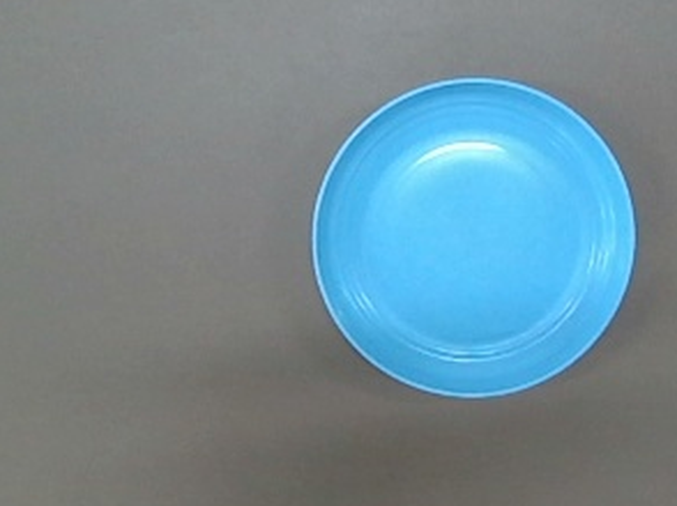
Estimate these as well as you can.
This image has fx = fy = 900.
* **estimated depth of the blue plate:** 0.57 m
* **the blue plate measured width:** 0.20 m
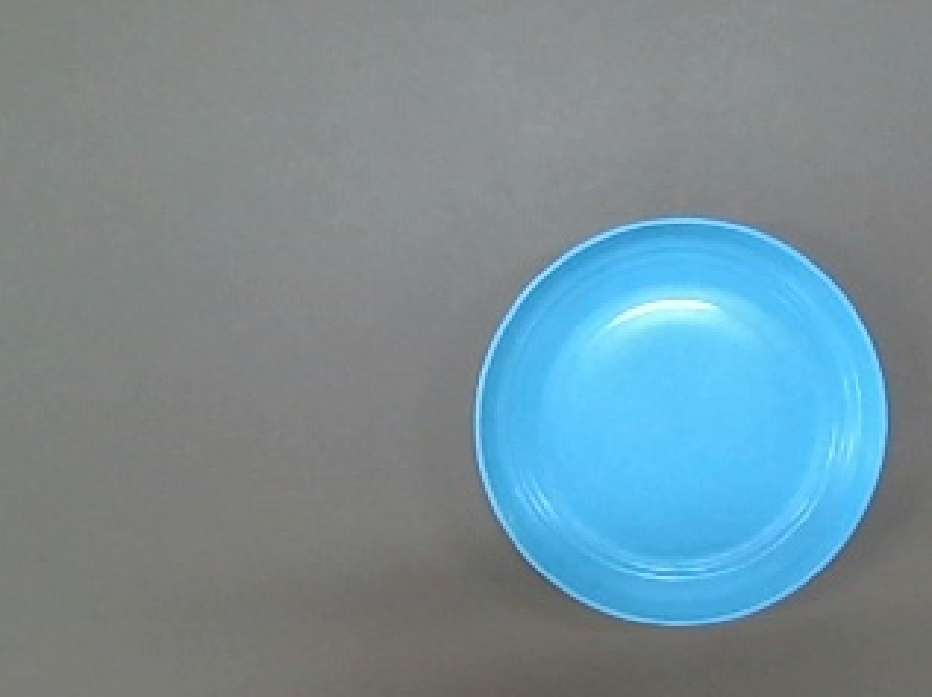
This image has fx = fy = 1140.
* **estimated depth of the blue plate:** 0.57 m
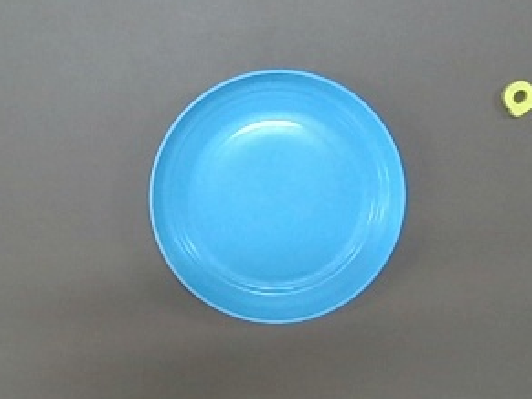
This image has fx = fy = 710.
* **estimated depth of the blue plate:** 0.57 m
